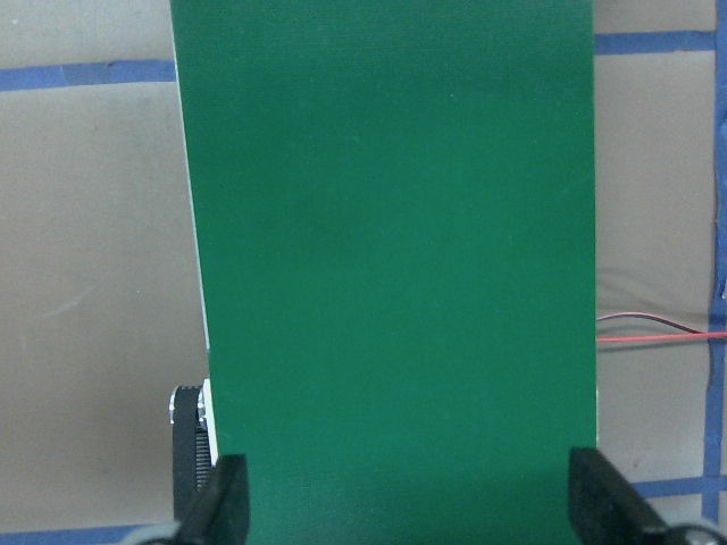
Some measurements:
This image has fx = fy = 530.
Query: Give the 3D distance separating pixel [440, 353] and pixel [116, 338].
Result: Somewhere around 17.1 centimeters.
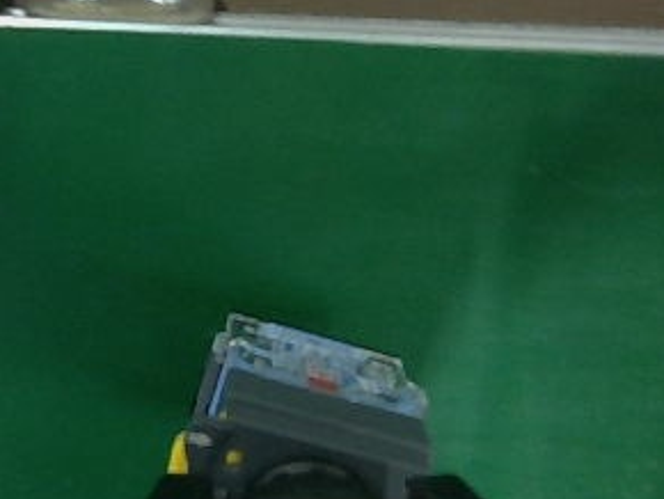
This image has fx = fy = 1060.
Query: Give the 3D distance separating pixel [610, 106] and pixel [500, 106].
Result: Somewhere around 2.0 centimeters.
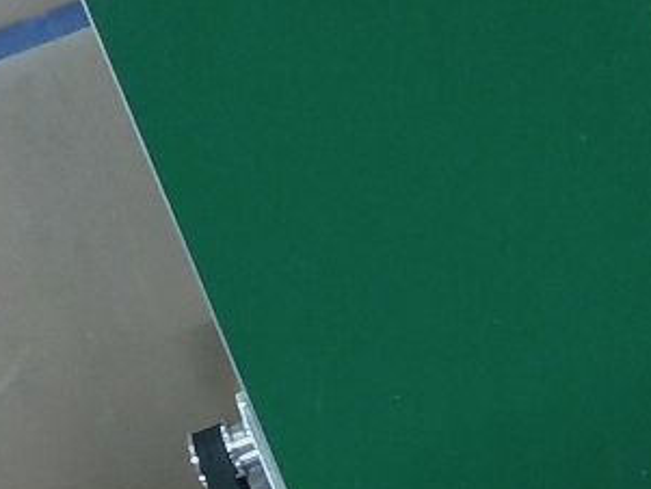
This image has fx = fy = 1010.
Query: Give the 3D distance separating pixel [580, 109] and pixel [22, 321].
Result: Somewhere around 20.5 centimeters.
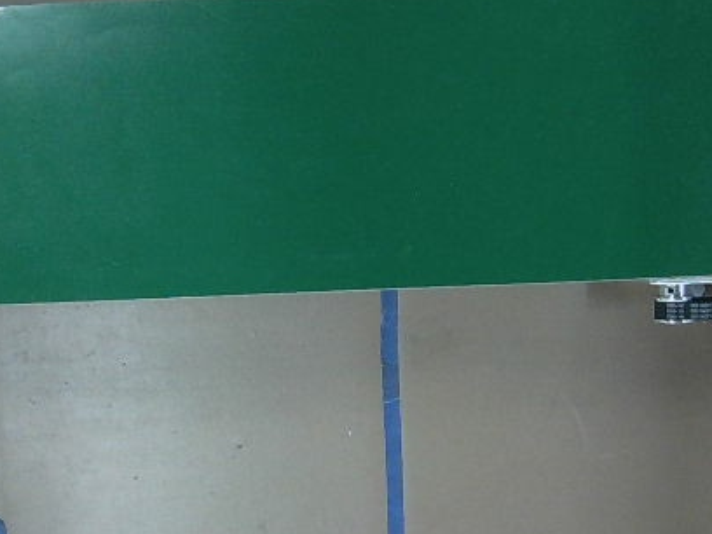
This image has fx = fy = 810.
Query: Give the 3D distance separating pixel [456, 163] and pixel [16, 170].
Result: Somewhere around 22.1 centimeters.
